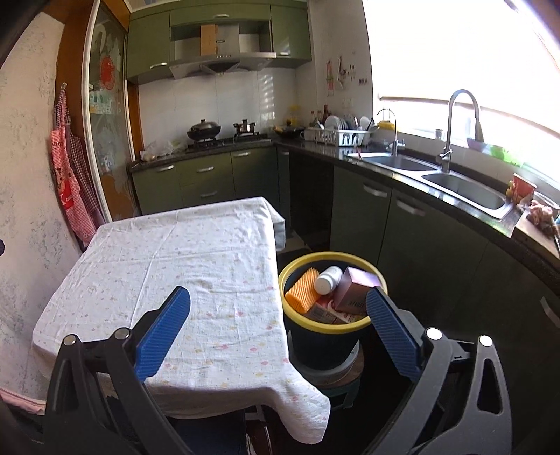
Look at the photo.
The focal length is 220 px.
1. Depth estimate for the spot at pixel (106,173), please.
It's roughly 105.2 centimeters from the lens.
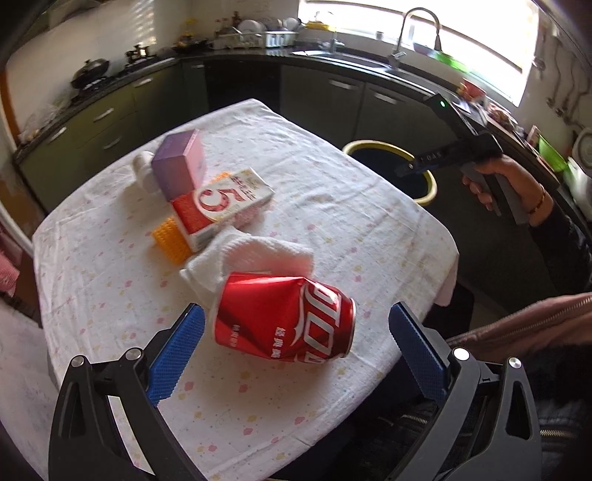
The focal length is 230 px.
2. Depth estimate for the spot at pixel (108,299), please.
It's roughly 20.5 centimeters from the lens.
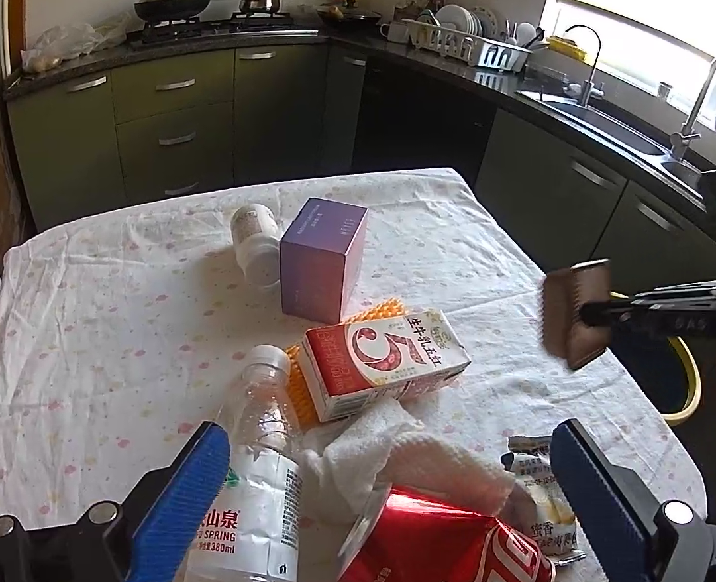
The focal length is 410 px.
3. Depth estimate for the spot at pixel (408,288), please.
It's roughly 40.2 centimeters from the lens.
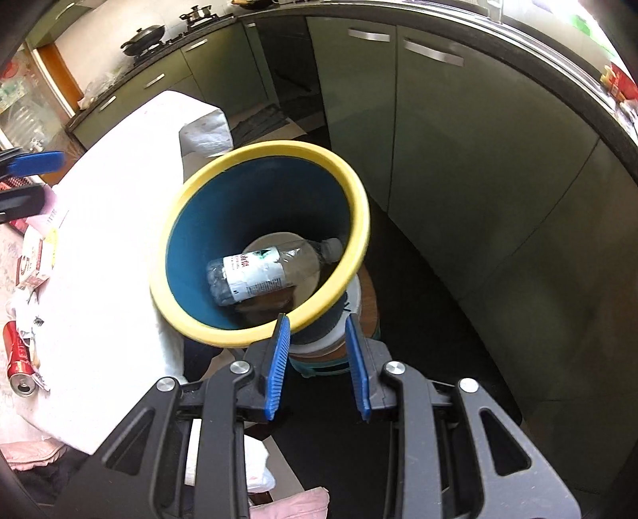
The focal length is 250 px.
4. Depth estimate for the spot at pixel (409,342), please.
It's roughly 71.6 centimeters from the lens.
